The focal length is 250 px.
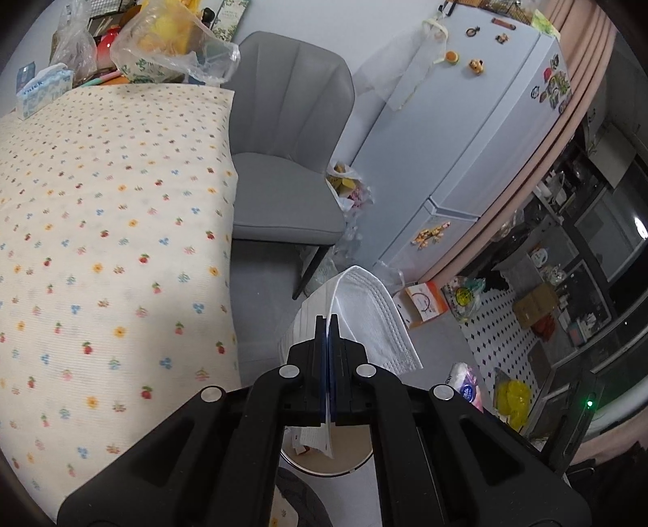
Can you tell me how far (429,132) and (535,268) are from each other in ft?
7.409

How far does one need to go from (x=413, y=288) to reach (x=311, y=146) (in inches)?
33.64

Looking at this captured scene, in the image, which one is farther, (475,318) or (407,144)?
(475,318)

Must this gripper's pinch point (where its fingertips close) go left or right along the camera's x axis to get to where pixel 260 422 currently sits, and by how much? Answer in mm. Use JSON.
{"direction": "left", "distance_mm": 16}

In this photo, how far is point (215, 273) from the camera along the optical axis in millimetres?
164

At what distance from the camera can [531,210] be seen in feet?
3.747

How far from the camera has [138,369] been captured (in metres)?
0.098

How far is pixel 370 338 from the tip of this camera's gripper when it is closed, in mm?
37

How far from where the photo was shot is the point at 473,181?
2.500 feet

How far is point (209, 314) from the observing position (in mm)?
141

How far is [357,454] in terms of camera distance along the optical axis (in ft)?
1.345

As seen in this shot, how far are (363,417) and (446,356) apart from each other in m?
1.403

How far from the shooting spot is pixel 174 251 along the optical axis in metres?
0.153

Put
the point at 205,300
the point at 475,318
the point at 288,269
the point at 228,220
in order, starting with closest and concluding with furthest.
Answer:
1. the point at 205,300
2. the point at 228,220
3. the point at 288,269
4. the point at 475,318

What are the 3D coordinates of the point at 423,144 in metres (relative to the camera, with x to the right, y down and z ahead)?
(0.384, -0.441, 0.829)

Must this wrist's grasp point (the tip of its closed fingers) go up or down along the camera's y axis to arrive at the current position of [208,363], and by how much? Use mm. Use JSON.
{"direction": "down", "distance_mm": 24}

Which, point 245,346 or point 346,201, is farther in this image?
point 346,201

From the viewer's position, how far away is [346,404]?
0.220 feet

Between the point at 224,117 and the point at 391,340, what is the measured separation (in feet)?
1.268

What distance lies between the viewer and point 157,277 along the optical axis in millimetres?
136

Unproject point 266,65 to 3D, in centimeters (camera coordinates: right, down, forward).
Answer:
(-19.0, -64.9, 62.7)

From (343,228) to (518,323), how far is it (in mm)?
2232

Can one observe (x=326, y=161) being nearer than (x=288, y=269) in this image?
Yes

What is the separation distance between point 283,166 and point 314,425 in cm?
88.4

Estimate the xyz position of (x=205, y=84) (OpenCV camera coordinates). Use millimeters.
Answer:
(-261, -385, 401)

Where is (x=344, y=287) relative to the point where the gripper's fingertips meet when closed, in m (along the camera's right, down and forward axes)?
(0.012, -0.019, 0.016)

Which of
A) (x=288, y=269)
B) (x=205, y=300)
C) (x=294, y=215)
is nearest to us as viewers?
(x=205, y=300)
